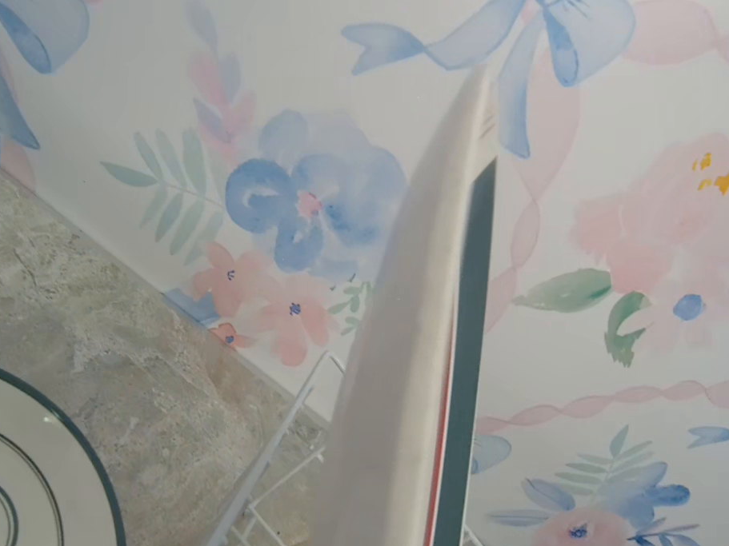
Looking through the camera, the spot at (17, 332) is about 312 mm away.
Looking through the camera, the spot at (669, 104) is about 444 mm away.
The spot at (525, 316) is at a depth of 533 mm.
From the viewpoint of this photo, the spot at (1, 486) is 247 mm away.
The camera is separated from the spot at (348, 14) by 383 mm.
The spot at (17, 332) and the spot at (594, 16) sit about 439 mm from each other.
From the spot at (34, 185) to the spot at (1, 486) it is 248 mm.
